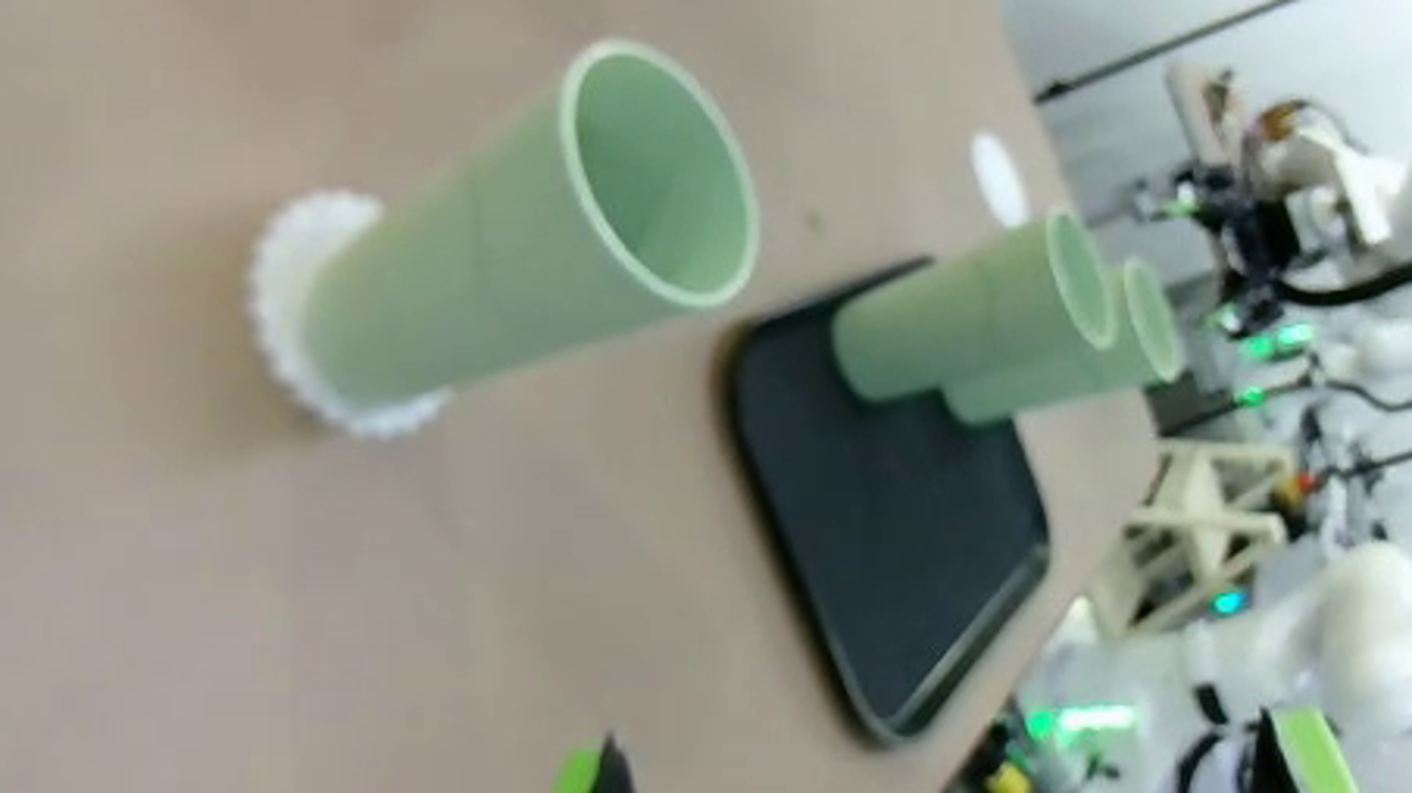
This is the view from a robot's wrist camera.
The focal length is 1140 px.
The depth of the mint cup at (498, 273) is 33 cm.
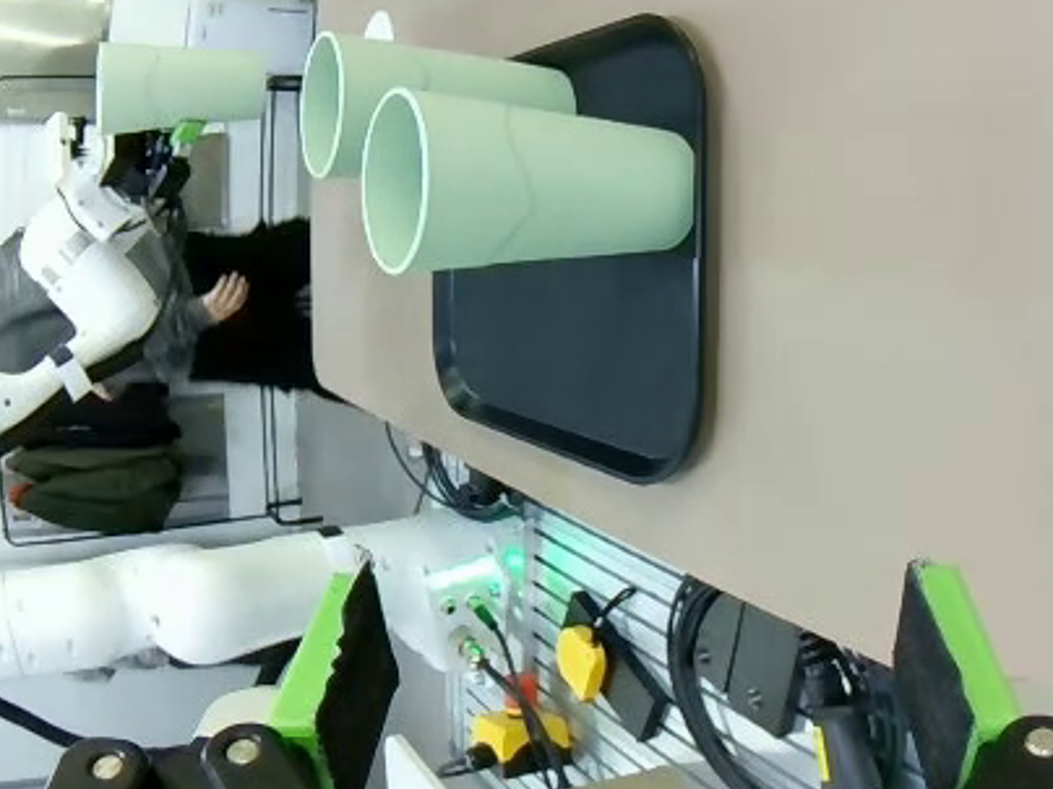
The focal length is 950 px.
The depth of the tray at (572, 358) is 61 cm.
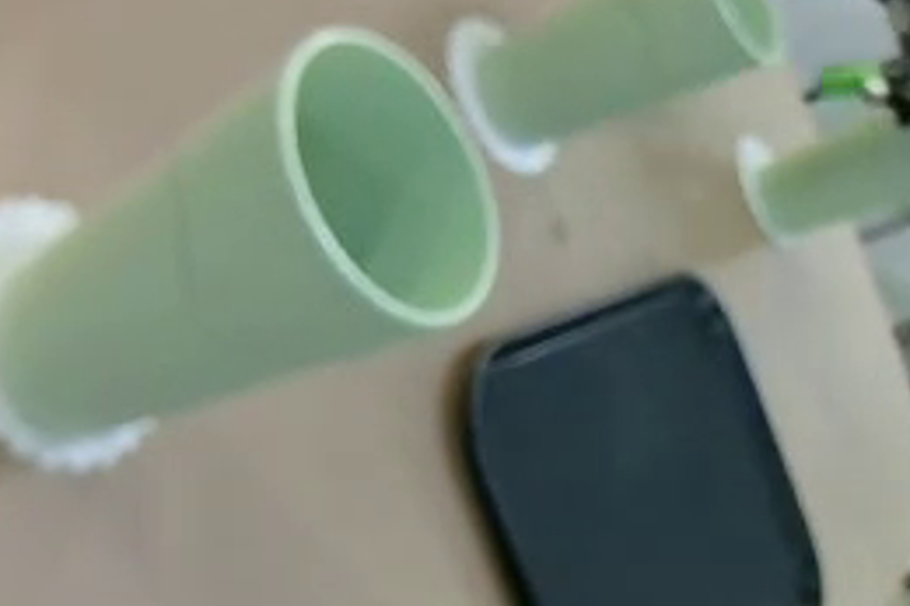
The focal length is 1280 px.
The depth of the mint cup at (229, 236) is 32 cm.
